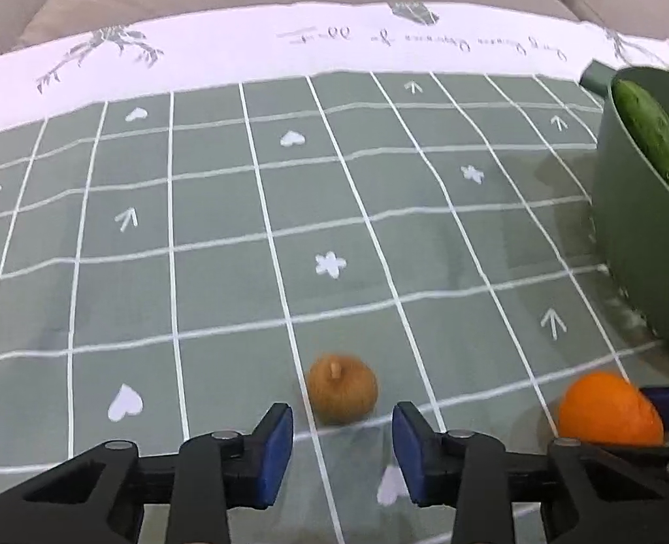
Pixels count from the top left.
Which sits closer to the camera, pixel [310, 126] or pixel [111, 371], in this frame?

Pixel [111, 371], it seems.

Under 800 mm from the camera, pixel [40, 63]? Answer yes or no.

yes

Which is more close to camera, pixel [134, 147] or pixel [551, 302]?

It's pixel [551, 302].

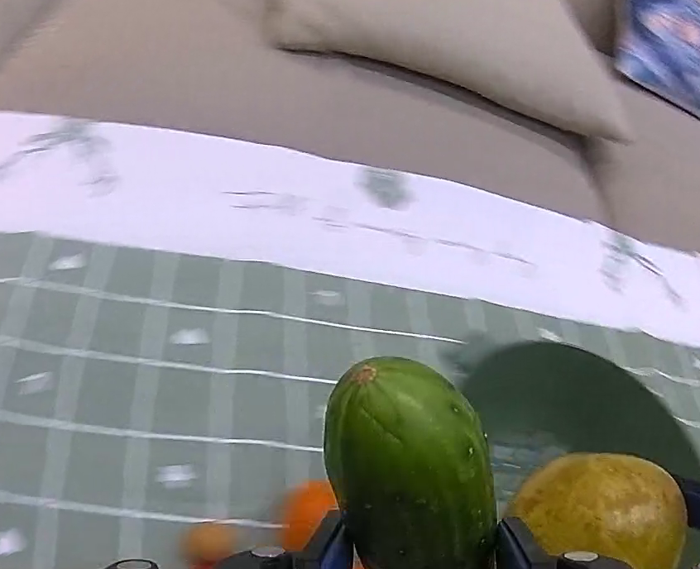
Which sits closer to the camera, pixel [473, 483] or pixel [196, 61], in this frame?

Pixel [473, 483], it seems.

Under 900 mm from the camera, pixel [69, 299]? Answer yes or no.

yes

